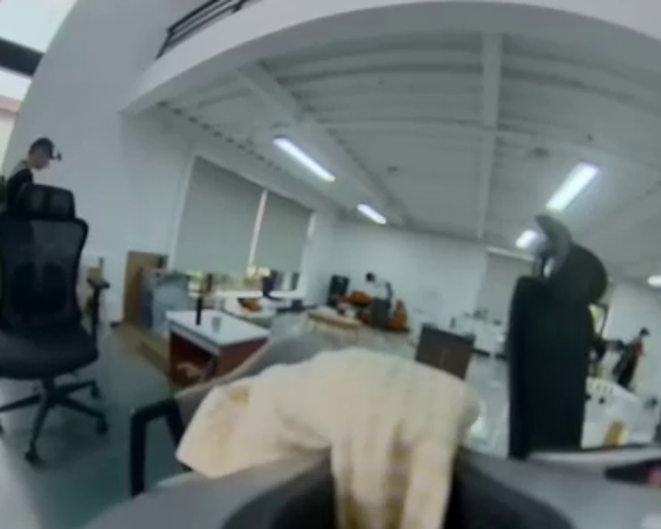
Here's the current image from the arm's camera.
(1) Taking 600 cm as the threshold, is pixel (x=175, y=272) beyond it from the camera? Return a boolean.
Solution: False
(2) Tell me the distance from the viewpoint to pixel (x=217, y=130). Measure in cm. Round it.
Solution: 388 cm
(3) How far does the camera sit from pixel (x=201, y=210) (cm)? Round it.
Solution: 417 cm
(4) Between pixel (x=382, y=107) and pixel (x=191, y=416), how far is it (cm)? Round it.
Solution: 280 cm
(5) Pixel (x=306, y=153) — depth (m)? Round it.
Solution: 3.29 m
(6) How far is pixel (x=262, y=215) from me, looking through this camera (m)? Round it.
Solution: 5.31 m
